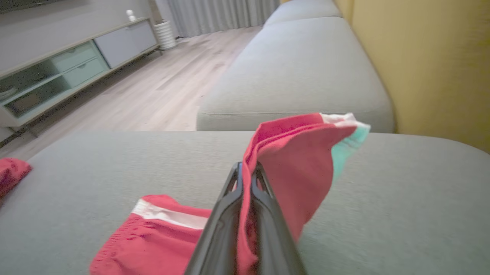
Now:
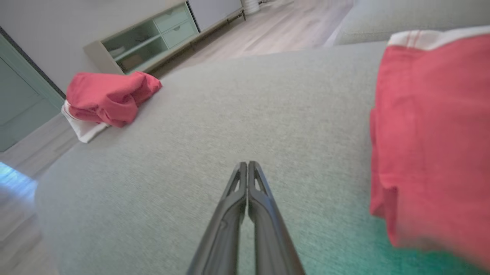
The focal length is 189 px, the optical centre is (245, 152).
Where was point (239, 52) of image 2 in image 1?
[152, 91]
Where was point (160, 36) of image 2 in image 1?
[61, 75]
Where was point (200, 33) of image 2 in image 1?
[110, 69]
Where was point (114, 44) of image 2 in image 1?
[3, 85]
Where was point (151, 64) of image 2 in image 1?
[52, 105]
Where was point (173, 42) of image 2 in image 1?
[79, 80]
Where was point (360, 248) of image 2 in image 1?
out of view
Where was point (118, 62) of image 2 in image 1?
[7, 105]
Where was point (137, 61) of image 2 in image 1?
[33, 101]
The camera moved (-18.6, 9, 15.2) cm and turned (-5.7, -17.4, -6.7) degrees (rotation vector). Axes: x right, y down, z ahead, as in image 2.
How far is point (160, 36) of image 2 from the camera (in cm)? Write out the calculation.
Same point in image 1: (61, 75)
Lens distortion: too large to triangulate
Estimated depth ≈ 180.3 cm
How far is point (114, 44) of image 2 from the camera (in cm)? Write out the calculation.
Same point in image 1: (3, 85)
Lens distortion: too large to triangulate
Estimated depth ≈ 169.2 cm
